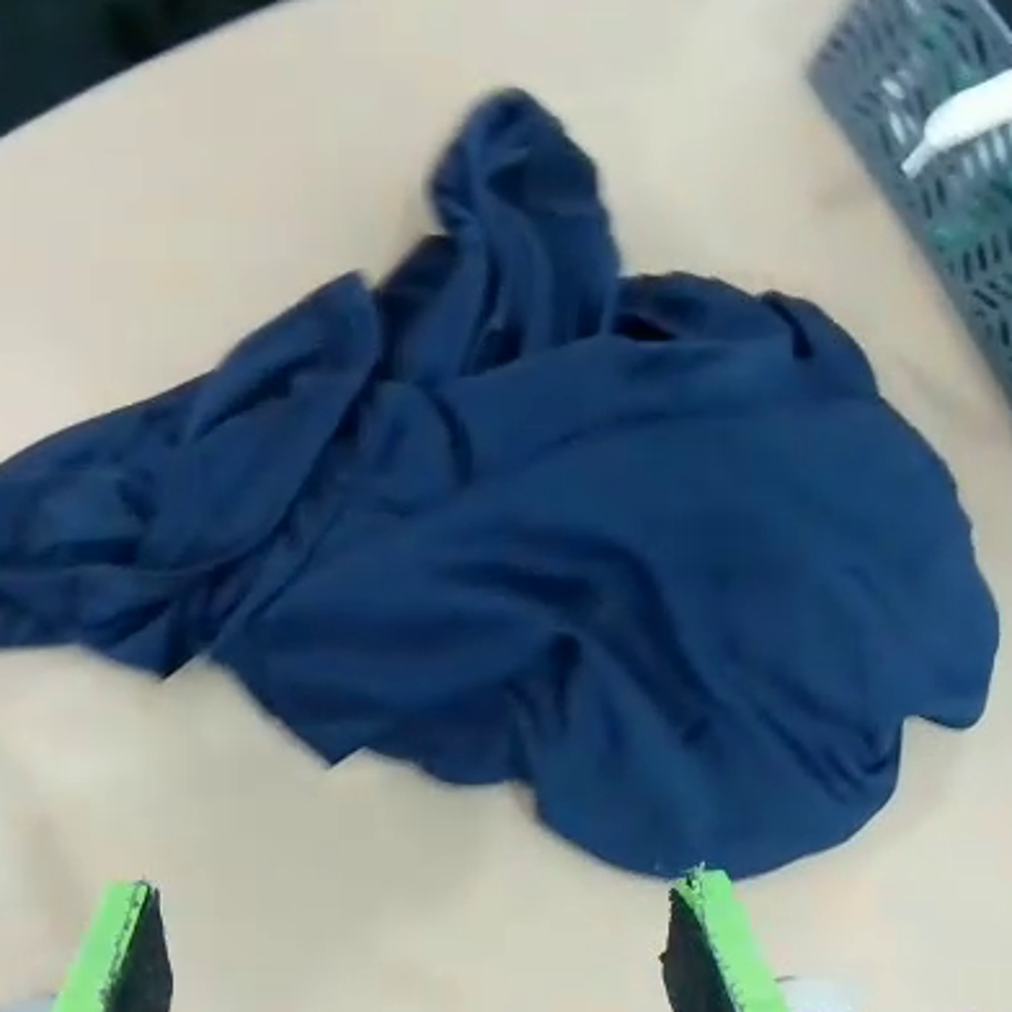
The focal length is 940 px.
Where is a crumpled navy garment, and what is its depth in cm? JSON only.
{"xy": [535, 595], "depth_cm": 27.7}
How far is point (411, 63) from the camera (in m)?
0.360
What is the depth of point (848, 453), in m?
0.275
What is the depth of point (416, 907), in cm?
33.8
